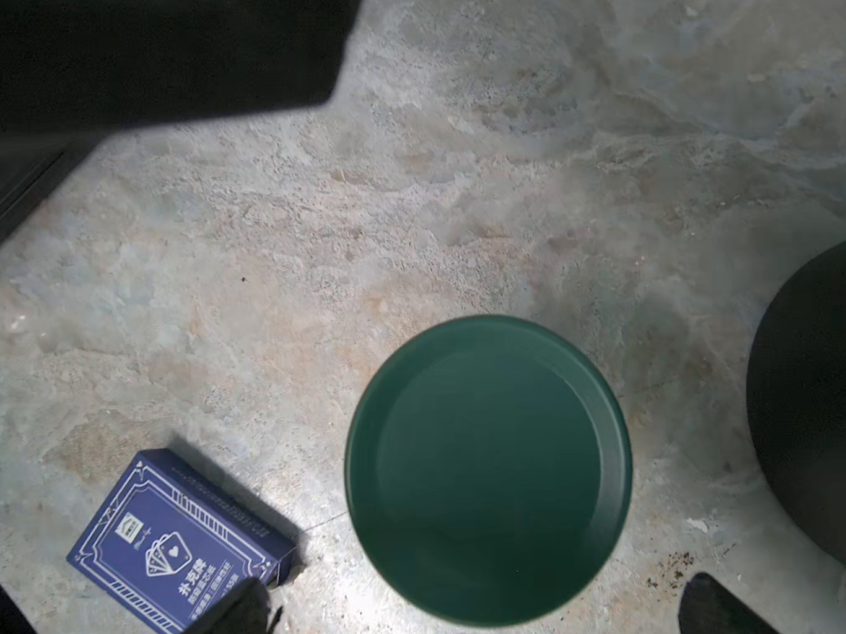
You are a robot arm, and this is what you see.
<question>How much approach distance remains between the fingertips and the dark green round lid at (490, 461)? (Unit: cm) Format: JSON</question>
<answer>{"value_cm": 4.2}</answer>
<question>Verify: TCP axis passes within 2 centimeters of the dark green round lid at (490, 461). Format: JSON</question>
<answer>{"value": true}</answer>
